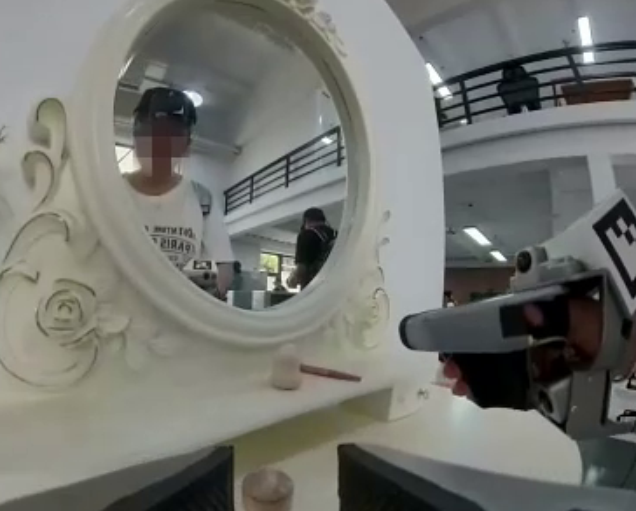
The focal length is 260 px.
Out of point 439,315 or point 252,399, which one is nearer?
point 439,315

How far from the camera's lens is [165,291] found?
0.265 meters

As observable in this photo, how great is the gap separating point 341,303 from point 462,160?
319.3 cm

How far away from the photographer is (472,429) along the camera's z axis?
36.8 centimetres

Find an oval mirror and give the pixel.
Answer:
(224, 163)

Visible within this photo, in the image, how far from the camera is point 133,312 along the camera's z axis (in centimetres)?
24.9

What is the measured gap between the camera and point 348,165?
0.599 meters

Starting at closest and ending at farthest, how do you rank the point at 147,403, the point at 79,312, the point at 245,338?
the point at 79,312 < the point at 147,403 < the point at 245,338

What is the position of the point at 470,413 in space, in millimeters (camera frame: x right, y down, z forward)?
(317, 297, 433)

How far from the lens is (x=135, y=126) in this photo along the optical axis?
0.941 ft

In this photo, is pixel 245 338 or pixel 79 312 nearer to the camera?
pixel 79 312

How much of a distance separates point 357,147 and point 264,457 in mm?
611

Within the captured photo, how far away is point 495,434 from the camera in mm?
342

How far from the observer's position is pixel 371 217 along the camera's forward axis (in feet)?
1.850

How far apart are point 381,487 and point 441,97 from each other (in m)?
4.412

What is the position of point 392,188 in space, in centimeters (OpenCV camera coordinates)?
(18.2, -16.8, 65.9)

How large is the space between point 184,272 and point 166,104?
9.33 inches

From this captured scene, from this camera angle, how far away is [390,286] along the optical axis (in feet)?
2.028
